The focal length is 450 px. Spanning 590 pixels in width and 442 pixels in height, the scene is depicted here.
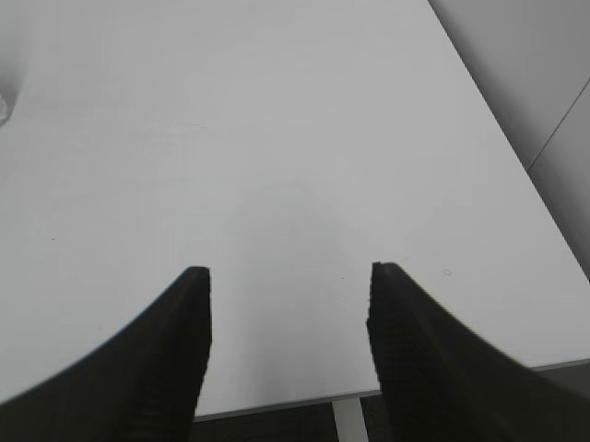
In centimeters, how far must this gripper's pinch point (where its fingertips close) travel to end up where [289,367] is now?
23.4

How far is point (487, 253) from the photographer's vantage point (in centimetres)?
40.4

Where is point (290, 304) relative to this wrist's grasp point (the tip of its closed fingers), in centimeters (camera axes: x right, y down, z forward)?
(-0.4, 5.5, 24.4)

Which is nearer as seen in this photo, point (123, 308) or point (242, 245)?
point (123, 308)

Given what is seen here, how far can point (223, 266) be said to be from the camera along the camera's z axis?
382 millimetres

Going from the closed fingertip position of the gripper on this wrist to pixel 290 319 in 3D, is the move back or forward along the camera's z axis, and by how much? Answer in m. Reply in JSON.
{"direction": "forward", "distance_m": 0.236}

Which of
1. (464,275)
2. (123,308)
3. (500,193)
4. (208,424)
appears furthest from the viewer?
(500,193)

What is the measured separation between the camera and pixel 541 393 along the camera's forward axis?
0.066 meters

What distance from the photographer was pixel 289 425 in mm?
325

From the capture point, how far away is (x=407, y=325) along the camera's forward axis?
0.091 meters

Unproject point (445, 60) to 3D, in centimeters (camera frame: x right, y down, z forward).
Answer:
(18.9, -18.3, 57.9)

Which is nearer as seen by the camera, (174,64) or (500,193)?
(500,193)

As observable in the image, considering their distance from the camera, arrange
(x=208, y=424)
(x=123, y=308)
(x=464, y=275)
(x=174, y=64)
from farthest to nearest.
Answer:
1. (x=174, y=64)
2. (x=464, y=275)
3. (x=123, y=308)
4. (x=208, y=424)

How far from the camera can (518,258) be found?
403 millimetres

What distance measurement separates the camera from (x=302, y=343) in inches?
13.63

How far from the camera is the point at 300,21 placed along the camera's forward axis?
0.615m

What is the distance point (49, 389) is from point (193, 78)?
500 mm

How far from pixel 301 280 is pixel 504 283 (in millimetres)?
173

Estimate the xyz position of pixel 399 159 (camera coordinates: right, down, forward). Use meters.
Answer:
(0.106, -0.046, 0.468)

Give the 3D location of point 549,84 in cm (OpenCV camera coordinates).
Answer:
(25.6, -12.2, 46.2)

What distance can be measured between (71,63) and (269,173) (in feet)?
0.931

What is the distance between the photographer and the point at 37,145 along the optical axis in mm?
452

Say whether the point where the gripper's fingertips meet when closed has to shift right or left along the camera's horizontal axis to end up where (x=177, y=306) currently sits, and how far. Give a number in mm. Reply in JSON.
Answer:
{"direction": "left", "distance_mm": 24}

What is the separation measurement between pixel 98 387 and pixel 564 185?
19.10 inches

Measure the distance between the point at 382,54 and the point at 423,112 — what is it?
0.372ft

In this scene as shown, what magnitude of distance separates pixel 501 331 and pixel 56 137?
1.475ft
